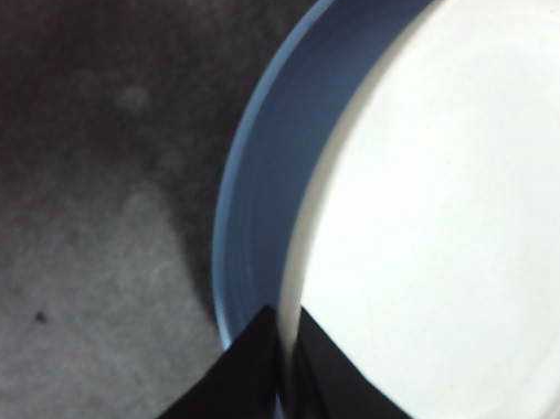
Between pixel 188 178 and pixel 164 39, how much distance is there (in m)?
0.04

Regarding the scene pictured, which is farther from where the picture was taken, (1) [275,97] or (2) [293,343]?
(1) [275,97]

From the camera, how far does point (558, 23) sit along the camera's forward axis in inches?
5.76

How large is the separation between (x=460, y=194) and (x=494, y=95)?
0.03 meters

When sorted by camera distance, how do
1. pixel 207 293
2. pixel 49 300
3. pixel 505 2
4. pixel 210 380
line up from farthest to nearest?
pixel 207 293 > pixel 49 300 > pixel 505 2 > pixel 210 380

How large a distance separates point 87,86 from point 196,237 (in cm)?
5.7

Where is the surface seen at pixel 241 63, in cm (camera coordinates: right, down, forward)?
(-1.2, -4.7, 16.0)

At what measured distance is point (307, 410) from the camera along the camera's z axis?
3.59 inches

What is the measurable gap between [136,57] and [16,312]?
8.0 centimetres

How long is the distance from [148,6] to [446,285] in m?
0.12

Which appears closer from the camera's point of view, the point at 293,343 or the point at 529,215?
the point at 293,343

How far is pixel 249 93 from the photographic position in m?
0.16

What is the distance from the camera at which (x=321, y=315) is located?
0.409ft

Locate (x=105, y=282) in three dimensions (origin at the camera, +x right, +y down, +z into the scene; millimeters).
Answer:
(-53, 22, 154)

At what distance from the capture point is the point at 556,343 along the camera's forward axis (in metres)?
0.21

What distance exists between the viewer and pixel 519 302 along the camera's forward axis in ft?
0.61

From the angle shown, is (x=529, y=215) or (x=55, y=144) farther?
(x=529, y=215)

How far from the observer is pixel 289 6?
6.40 inches

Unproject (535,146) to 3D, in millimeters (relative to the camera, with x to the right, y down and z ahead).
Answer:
(84, -21, 165)

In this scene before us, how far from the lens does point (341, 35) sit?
0.560 ft

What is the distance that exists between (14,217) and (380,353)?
0.11 m

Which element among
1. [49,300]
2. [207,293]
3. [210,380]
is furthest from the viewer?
[207,293]

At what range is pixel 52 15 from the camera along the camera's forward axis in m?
0.13
